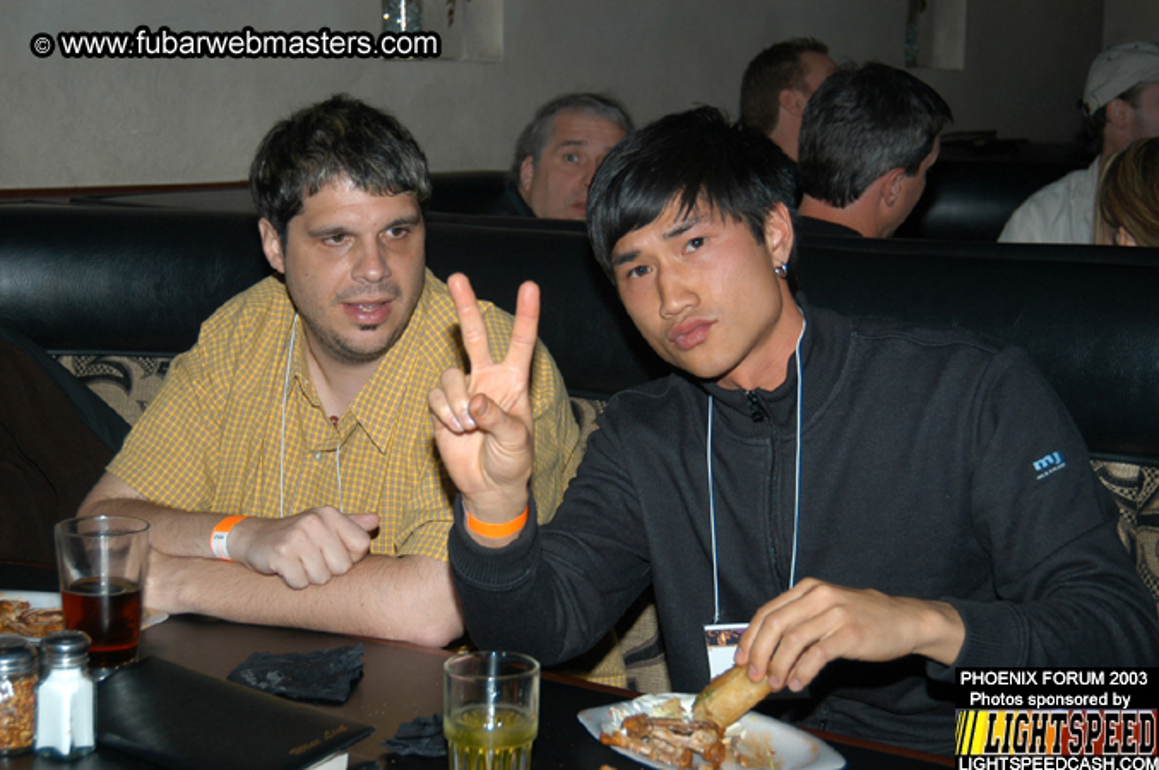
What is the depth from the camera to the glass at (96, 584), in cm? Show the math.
Opposite edges: (103, 515), (103, 672)
Physical span parallel to the image plane ~ 13.3 cm
Span in the image = 672 - 515 = 157 px
Focal length ~ 2030 px
Depth = focal length * physical span / span in the image = 2030 * 13.3 / 157 = 172.0 cm
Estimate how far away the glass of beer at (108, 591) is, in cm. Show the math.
Opposite edges: (102, 515), (102, 668)
Physical span parallel to the image plane ~ 13.0 cm
Span in the image = 668 - 515 = 153 px
Depth = focal length * physical span / span in the image = 2030 * 13.0 / 153 = 172.5 cm
